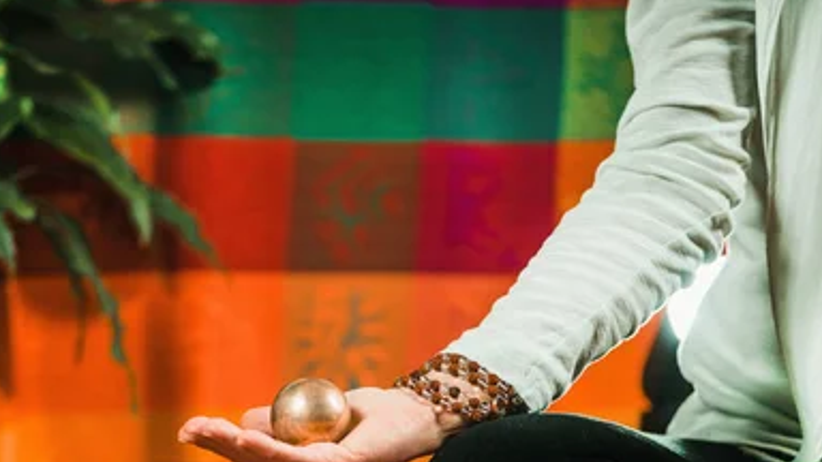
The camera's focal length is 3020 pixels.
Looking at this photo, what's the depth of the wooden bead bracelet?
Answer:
About 6.3 ft.
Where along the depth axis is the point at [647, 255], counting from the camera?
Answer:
I'd estimate 6.4 ft.
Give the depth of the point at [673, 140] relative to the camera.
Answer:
It's 6.5 ft away.
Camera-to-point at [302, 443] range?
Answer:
I'd estimate 6.1 ft.
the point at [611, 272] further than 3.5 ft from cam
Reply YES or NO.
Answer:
YES
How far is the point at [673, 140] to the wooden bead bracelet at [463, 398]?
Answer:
0.7 ft or so.
